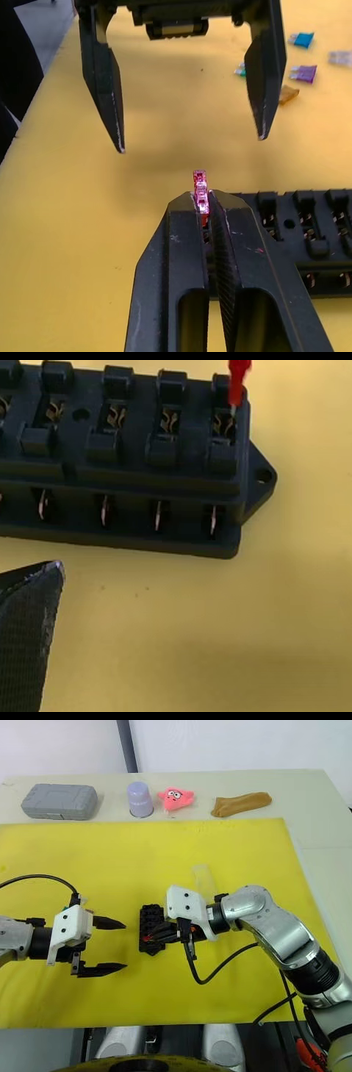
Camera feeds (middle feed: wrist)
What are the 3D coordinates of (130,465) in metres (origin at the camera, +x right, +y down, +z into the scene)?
(-0.012, -0.019, 0.131)

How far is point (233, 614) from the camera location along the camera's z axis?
0.14 meters

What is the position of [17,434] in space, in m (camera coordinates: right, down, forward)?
(-0.045, -0.028, 0.135)

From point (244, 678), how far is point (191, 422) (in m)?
0.07

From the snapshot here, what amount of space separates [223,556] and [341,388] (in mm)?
86

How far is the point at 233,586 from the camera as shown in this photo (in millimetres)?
147

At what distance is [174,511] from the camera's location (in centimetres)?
14.1

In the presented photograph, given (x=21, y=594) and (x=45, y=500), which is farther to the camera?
(x=45, y=500)

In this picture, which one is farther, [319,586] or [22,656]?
[319,586]

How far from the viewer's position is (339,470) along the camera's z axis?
163 millimetres

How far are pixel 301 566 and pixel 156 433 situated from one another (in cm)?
6.0

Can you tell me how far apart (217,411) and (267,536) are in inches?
1.68

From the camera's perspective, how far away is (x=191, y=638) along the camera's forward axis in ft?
0.45

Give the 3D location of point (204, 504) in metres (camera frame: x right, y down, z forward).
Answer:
(0.008, -0.009, 0.136)

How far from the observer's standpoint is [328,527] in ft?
0.50

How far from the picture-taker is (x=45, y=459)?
132 millimetres

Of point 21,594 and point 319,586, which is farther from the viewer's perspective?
point 319,586

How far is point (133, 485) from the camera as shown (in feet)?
0.44

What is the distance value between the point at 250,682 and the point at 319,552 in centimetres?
4.7

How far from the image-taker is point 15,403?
141 millimetres

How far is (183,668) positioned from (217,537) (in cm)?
3.9
